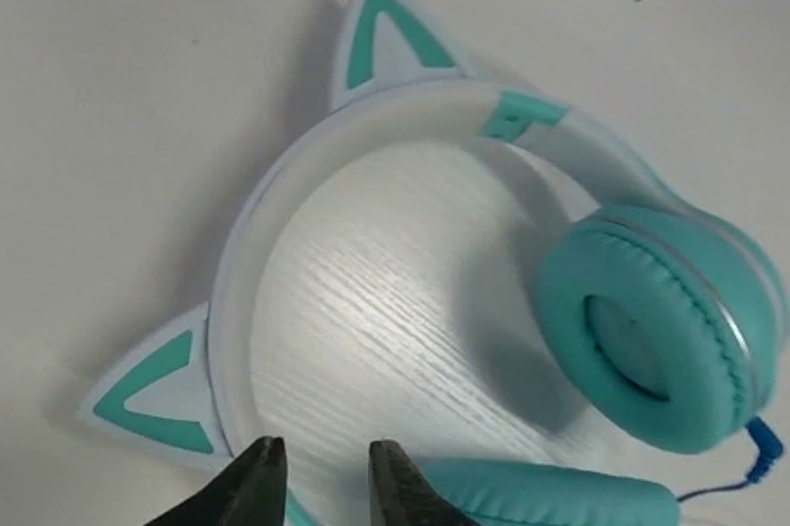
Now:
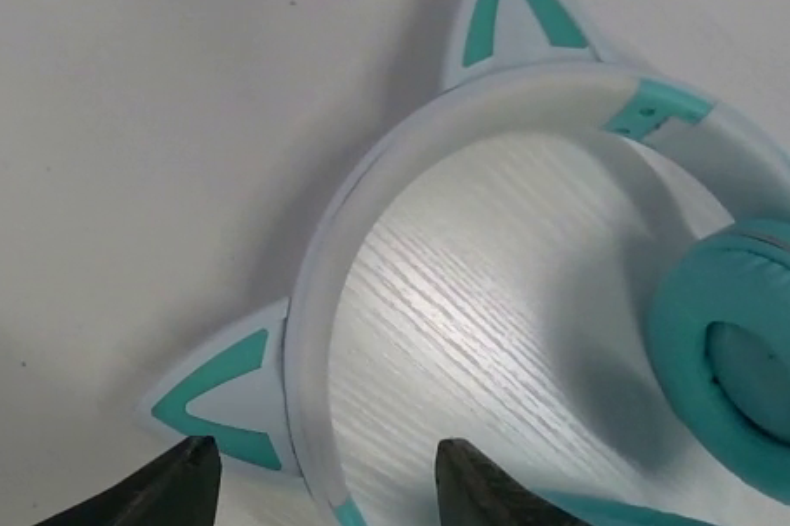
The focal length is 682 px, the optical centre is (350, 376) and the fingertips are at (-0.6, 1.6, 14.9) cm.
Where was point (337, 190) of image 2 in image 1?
[247, 203]
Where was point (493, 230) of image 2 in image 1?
[393, 229]
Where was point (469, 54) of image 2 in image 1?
[352, 78]
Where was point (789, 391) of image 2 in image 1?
[650, 351]
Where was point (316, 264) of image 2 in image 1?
[231, 270]
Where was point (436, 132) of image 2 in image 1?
[328, 148]
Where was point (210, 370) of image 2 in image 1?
[143, 370]
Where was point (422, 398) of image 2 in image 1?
[341, 383]
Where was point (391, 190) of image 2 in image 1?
[294, 201]
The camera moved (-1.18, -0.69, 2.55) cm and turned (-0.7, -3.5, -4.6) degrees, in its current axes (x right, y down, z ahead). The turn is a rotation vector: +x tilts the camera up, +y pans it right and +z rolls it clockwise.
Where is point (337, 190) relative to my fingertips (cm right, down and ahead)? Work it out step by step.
Same point in image 1: (247, 203)
Lens distortion: small
Corrected for the turn = (247, 203) rotated by (0.7, 3.5, 4.6) degrees = (303, 189)
Disparity in x = 303 - 337 = -34 px
Pixels from centre = 303 - 350 = -47 px
Depth = (focal length · move right - pixels from centre · move ahead) / disparity = (682 · (-1.18) - (-47) · 2.55) / (-34) = (-804.76 - (-119.85)) / (-34) = -684.91 / (-34) = 20.1 cm
Right of the camera = (x - centre x) · depth / focal length = (337 - 350) · 20.1 / 682 = -0.4 cm
Down from the camera = (y - centre y) · depth / focal length = (190 - 376) · 20.1 / 682 = -5.5 cm
Offset = (right, down, depth) - fingertips = (-0.4, -5.5, 20.1) - (-0.6, 1.6, 14.9) = (0.2, -7.1, 5.2) cm
Between the fingers? no
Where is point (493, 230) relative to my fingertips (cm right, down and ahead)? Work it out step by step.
Same point in image 1: (393, 229)
Lens distortion: small
Corrected for the turn = (393, 229) rotated by (0.7, 3.5, 4.6) degrees = (447, 225)
Disparity in x = 447 - 493 = -46 px
Pixels from centre = 447 - 350 = 97 px
Depth = (focal length · move right - pixels from centre · move ahead) / disparity = (682 · (-1.18) - 97 · 2.55) / (-46) = (-804.76 - 247.35) / (-46) = -1052.11 / (-46) = 22.9 cm
Right of the camera = (x - centre x) · depth / focal length = (493 - 350) · 22.9 / 682 = 4.8 cm
Down from the camera = (y - centre y) · depth / focal length = (230 - 376) · 22.9 / 682 = -4.9 cm
Offset = (right, down, depth) - fingertips = (4.8, -4.9, 22.9) - (-0.6, 1.6, 14.9) = (5.4, -6.5, 8.0) cm
Between the fingers? no
